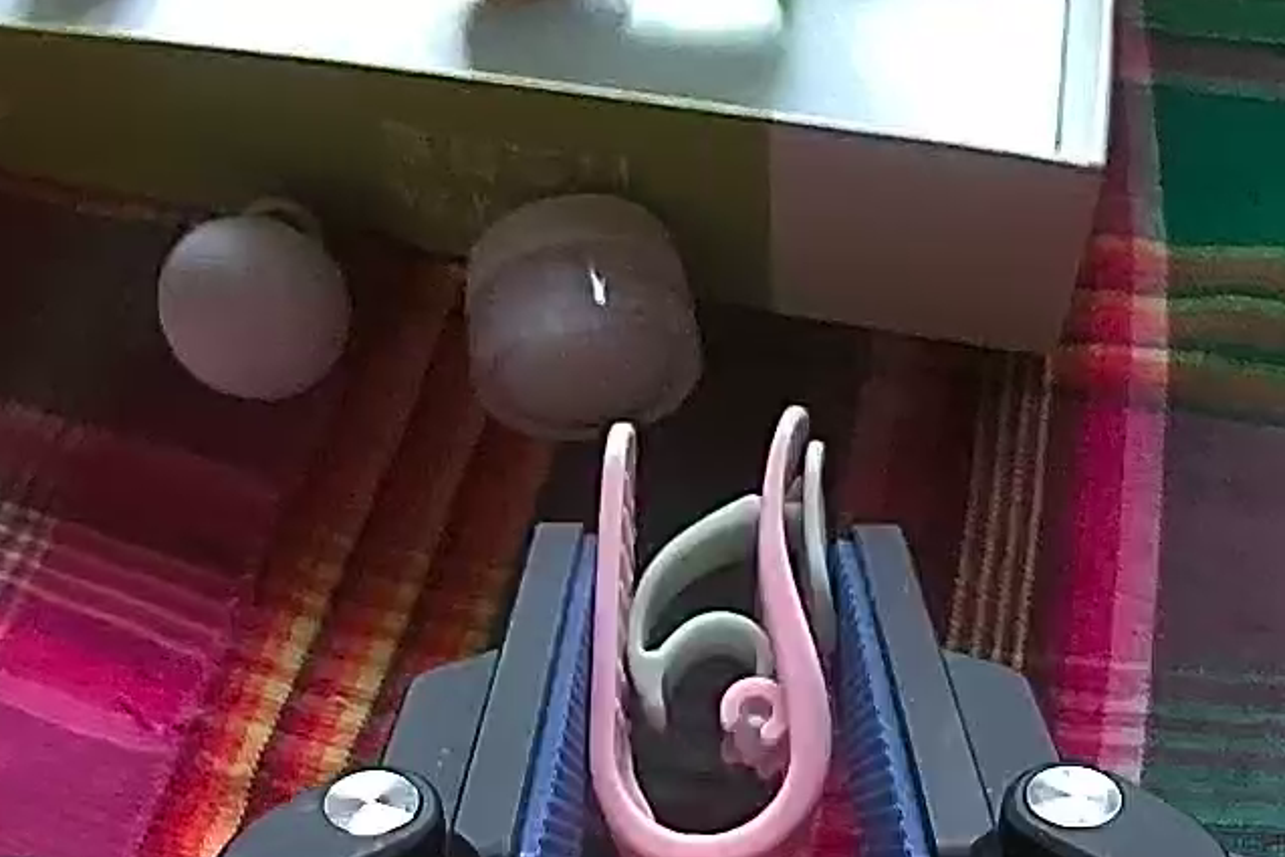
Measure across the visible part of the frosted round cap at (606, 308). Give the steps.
Physical size ≈ 2.6 cm
Opposite edges: (468, 344), (689, 288)
Apparent size = √((689 − 468)² + (344 − 288)²) = 228 px
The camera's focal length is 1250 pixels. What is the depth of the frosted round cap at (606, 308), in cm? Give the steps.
Depth = focal length × physical size / apparent size = 1250 × 2.6 / 228 = 14.3 cm
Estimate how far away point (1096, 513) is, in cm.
14.3
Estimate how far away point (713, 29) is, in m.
0.202
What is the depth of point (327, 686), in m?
0.133
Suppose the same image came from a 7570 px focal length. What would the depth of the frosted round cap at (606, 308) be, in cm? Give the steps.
Depth = focal length × physical size / apparent size = 7570 × 2.6 / 228 = 86.3 cm
